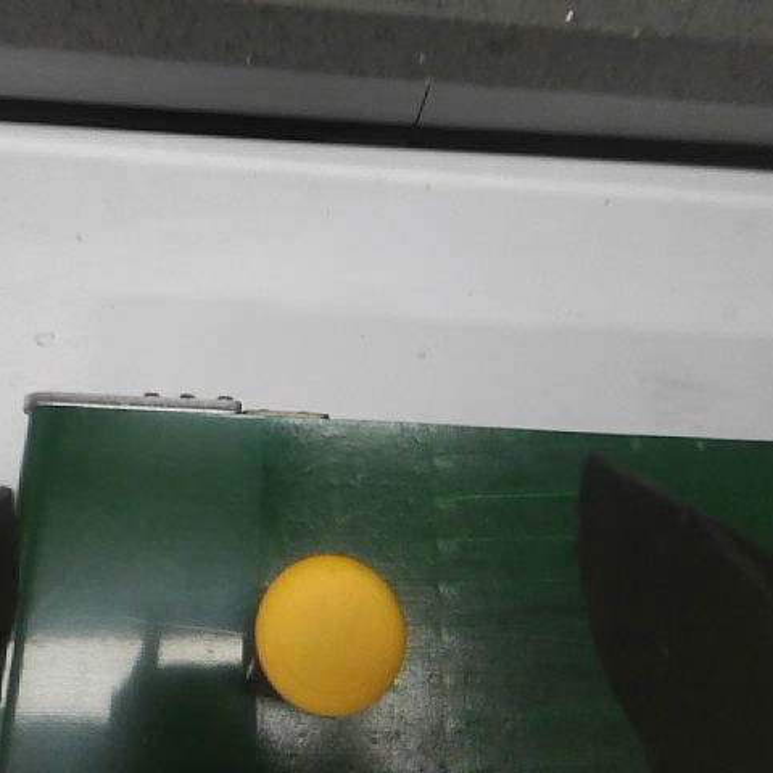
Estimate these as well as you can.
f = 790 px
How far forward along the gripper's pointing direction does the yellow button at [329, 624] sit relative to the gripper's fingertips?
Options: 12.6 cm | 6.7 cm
6.7 cm
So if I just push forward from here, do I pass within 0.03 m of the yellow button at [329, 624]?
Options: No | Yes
No
